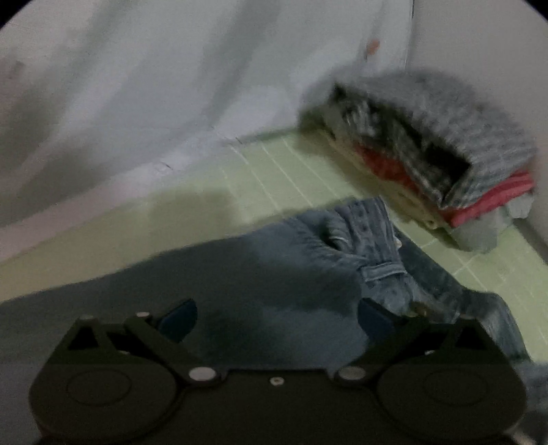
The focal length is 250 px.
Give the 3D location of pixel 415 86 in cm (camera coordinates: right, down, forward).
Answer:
(15.9, -17.7, 23.2)

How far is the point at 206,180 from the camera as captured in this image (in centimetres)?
31.5

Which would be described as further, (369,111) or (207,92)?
(207,92)

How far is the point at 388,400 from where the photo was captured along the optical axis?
4.3 centimetres

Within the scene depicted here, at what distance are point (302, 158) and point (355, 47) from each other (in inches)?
9.46

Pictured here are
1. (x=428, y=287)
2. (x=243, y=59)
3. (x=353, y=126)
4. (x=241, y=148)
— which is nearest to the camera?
(x=428, y=287)

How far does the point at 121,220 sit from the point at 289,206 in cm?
19.9

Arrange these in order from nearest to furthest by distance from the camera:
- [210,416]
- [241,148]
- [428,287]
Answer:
[210,416] → [428,287] → [241,148]

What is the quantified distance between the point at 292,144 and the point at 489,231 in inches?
12.08

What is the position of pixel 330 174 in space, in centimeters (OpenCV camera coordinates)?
(6.8, -8.4, 33.1)

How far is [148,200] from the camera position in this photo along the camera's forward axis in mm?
289

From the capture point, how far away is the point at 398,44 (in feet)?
1.176

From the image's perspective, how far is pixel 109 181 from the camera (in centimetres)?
29.8

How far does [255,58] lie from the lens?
0.999 feet

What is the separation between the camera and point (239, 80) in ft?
1.045

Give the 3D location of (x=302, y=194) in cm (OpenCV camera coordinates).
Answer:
(2.7, -5.0, 29.8)

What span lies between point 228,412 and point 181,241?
8.53 inches

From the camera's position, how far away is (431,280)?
0.197 metres

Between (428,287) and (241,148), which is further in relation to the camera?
(241,148)

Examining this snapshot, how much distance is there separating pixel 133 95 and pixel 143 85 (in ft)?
0.059

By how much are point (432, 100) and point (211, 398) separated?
11.45 inches

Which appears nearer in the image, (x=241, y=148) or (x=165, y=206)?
(x=165, y=206)

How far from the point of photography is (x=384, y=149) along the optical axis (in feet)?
0.832
